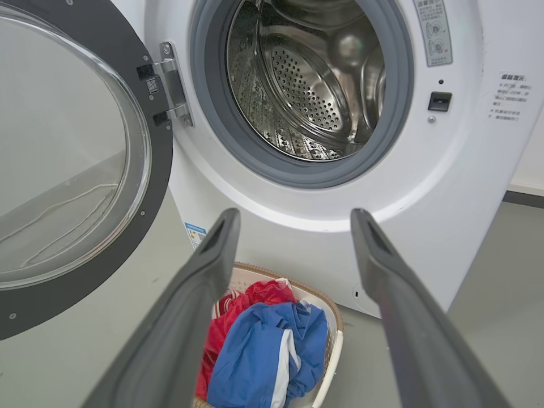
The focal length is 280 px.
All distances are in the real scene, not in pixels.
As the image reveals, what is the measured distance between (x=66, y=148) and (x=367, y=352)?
64.8 cm

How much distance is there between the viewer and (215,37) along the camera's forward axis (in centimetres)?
43.7

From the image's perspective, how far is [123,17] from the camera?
1.313 ft

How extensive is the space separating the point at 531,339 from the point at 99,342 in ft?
3.10

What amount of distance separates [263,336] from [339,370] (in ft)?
0.63

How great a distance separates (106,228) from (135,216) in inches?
1.85

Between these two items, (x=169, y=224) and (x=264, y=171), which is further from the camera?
(x=169, y=224)

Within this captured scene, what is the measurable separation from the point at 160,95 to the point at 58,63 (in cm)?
14.0

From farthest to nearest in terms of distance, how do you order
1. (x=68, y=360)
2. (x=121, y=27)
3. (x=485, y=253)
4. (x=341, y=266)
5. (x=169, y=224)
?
1. (x=169, y=224)
2. (x=485, y=253)
3. (x=68, y=360)
4. (x=341, y=266)
5. (x=121, y=27)

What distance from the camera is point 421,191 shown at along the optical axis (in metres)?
0.38

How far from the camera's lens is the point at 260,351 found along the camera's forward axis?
1.527 ft

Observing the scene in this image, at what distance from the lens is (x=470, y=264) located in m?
0.40

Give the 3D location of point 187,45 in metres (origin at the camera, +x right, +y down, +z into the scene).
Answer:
(-0.133, -0.250, 0.444)

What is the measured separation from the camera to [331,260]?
54.5cm

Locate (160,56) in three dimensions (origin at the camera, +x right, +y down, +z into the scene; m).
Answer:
(-0.189, -0.249, 0.477)

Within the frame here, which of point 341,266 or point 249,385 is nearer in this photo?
point 249,385

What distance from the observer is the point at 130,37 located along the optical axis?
1.358 feet

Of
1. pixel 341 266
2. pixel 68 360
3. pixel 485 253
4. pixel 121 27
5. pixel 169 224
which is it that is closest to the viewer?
pixel 121 27

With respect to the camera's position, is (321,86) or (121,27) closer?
(121,27)

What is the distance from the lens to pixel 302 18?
0.69 meters

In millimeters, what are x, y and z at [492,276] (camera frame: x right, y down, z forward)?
(560, 186, 665)

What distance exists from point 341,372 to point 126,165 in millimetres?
552

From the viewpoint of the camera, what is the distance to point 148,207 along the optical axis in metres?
0.51
